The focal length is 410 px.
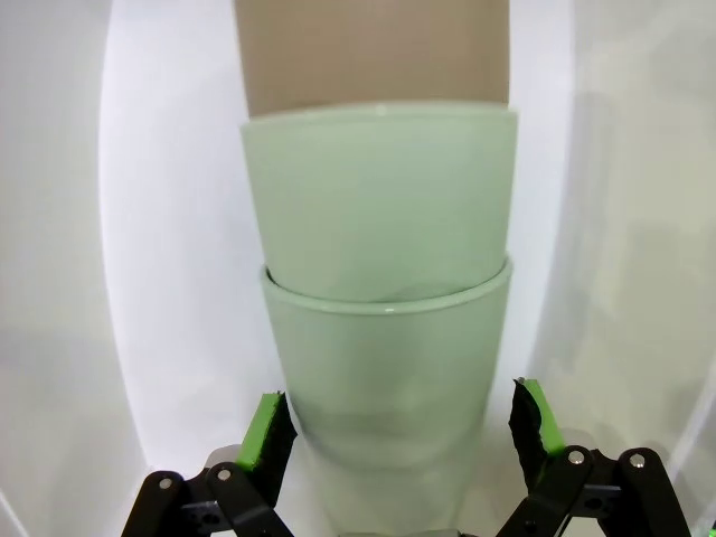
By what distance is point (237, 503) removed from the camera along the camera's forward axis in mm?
80

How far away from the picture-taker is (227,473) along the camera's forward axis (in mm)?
91

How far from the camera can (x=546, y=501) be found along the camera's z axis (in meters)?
0.073

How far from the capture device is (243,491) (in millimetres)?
84

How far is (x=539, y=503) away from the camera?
0.238ft

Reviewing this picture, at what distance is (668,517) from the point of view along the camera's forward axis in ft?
0.189

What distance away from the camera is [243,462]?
0.096 meters

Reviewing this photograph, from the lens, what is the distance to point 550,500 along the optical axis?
73mm
